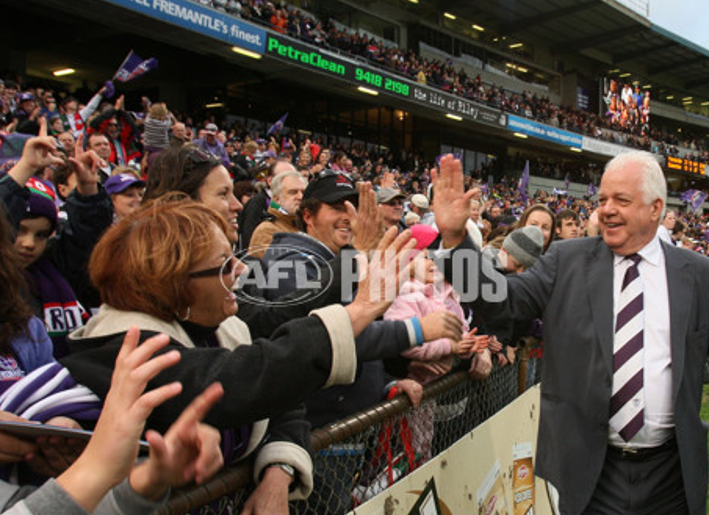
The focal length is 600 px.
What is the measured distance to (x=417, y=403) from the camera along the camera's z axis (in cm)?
237

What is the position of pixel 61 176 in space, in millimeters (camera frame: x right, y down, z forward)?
(-2125, -588, 4422)

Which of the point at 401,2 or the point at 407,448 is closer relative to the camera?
the point at 407,448

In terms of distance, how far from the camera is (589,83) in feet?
139

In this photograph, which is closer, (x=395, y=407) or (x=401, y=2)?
(x=395, y=407)

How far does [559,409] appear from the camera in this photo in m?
2.64

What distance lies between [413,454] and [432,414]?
21cm

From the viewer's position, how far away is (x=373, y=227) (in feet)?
6.74

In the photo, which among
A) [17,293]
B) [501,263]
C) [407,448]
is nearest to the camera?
[17,293]

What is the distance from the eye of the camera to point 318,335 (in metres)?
1.51

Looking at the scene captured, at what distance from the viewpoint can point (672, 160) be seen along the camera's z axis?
138 feet

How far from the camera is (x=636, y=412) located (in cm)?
250

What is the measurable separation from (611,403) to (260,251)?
178 centimetres

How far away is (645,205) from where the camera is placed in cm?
263

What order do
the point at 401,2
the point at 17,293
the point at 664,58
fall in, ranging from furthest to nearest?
the point at 664,58
the point at 401,2
the point at 17,293

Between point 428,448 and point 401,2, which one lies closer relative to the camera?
point 428,448

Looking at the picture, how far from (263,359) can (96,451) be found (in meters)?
0.47

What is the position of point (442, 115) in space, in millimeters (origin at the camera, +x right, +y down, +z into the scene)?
(4138, -6691, 28391)

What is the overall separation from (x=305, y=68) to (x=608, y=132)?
26811 millimetres

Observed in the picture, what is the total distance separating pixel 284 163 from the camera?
5.31 meters

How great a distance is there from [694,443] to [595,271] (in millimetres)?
819

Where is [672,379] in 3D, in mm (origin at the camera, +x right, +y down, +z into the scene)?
(1334, 513, 2477)

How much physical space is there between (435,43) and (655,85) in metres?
24.6
